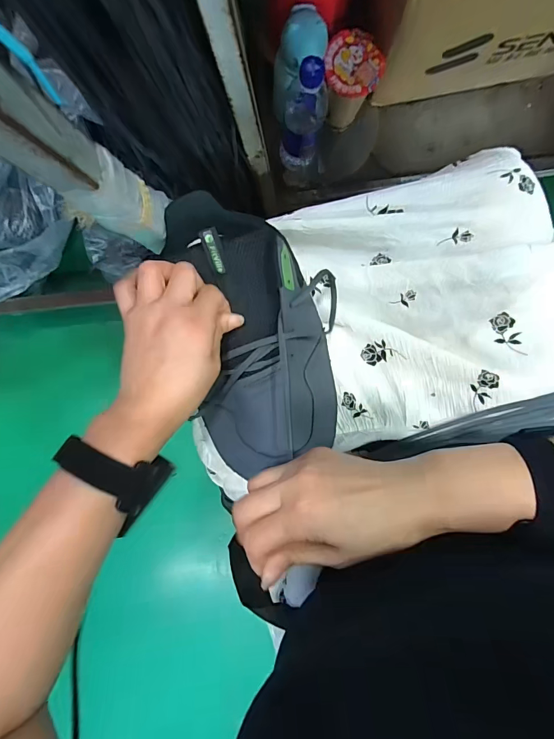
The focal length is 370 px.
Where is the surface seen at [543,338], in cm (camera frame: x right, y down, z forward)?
(25.4, -2.9, 35.4)

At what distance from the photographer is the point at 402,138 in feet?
2.24

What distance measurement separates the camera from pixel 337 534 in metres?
0.22

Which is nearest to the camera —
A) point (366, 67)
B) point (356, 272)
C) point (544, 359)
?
point (544, 359)

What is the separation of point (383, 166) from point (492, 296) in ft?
1.51

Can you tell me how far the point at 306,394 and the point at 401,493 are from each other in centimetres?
15.4

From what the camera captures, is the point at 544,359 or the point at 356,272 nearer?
the point at 544,359

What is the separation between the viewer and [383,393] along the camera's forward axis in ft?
1.33

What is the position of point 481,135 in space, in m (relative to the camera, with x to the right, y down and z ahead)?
(0.399, -0.455, 0.720)

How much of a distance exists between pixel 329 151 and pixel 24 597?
0.79 meters

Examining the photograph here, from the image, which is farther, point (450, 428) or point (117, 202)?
point (450, 428)

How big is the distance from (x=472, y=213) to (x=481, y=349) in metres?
0.13

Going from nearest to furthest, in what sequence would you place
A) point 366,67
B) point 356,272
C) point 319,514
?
point 319,514 < point 356,272 < point 366,67

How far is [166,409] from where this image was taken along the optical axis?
27.1cm

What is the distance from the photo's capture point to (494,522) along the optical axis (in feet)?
0.70

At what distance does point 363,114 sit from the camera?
0.70 meters

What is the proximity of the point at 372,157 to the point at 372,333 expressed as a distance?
0.48 m

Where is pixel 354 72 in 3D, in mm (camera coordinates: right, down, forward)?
(116, -445, 554)

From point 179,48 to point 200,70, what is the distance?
0.03m

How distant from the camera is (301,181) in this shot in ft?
2.32

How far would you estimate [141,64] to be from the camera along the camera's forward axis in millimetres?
321

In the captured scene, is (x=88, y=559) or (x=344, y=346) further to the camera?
(x=344, y=346)

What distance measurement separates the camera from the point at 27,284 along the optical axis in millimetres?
790
